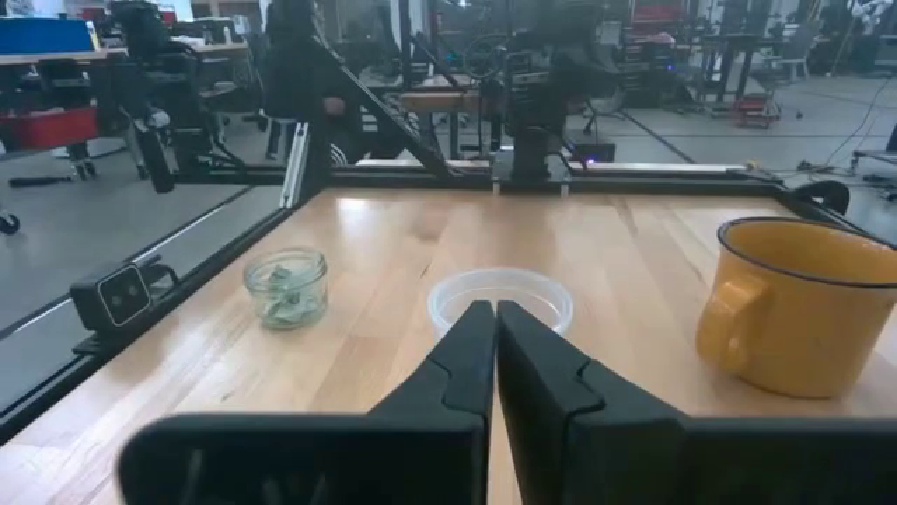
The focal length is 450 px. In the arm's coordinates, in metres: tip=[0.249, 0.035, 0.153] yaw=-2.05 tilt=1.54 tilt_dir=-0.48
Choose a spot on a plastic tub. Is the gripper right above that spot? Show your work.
Plastic tub: pixel (494, 285)
Going straight down, the gripper lands: below the picture
Error right in the picture ~ 0.025 m
Error up in the picture ~ 0.246 m
Picture right, in the arm's axes = (cos(yaw), sin(yaw)) = (cos(-2.05), sin(-2.05)) = (-0.461, -0.887)
Picture up, in the arm's axes = (-sin(yaw), cos(yaw)) = (0.887, -0.461)
Move = error right * picture right + error up * picture up = 0.025 * (-0.461, -0.887) + 0.246 * (0.887, -0.461) = (0.207, -0.136) m
Goal = tip + move = (0.249, 0.035) + (0.207, -0.136) = (0.456, -0.101) m
Distance to move = sqrt(0.207**2 + (-0.136)**2) = 0.248 m
Lined up (within 0.02 m)? 0.248 >= 0.02, so no
